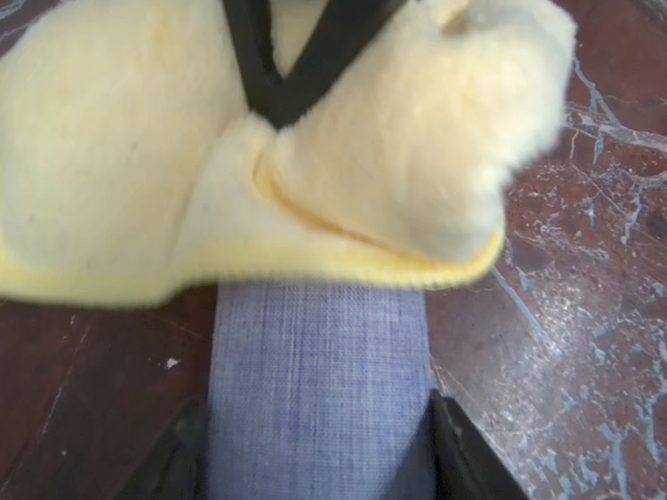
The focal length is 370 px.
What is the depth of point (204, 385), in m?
0.126
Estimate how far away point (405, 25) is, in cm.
6.7
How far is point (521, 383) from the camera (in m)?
0.122
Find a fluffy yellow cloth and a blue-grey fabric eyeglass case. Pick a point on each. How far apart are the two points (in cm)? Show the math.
Fluffy yellow cloth: pixel (251, 139), depth ≈ 9.7 cm
Blue-grey fabric eyeglass case: pixel (314, 384), depth ≈ 8.6 cm
Difference in the image plane ≈ 5.8 cm
Depth difference = 9.7 - 8.6 = 1.1 cm
Distance = √(difference in the image plane² + depth difference²) = √(5.8² + 1.1²) = 5.9 cm
